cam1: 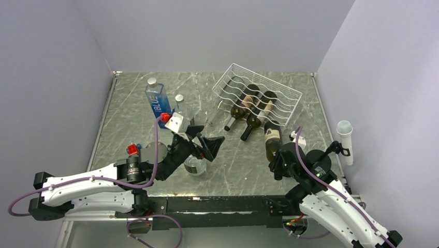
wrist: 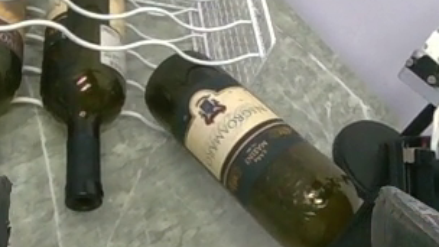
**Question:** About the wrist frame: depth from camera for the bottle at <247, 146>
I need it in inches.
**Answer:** Looks like 18.7 inches.

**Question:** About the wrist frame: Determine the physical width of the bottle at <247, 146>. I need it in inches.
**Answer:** Around 2.7 inches across.

